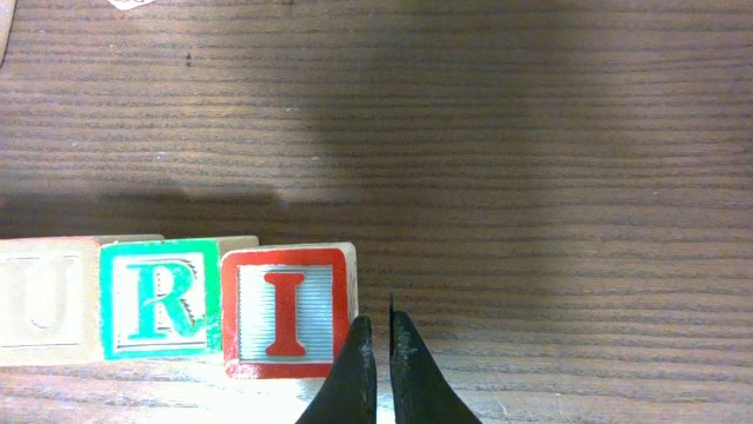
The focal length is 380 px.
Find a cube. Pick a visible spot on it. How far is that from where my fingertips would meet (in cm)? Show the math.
Where the fingertips would meet: pixel (372, 350), depth ≈ 9.5 cm
Cube: pixel (288, 283), depth ≈ 8.9 cm
Ahead = object depth - fingertip depth = 8.9 - 9.5 = -0.6 cm
Right of the fingertips ≈ -1.9 cm
Down from the fingertips ≈ -1.8 cm
Total distance = √(ahead² + right² + down²) = √((-0.6)² + (-1.9)² + (-1.8)²) = 2.7 cm
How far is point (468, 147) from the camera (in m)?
0.120
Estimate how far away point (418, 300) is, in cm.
11.8
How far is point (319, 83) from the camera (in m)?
0.122
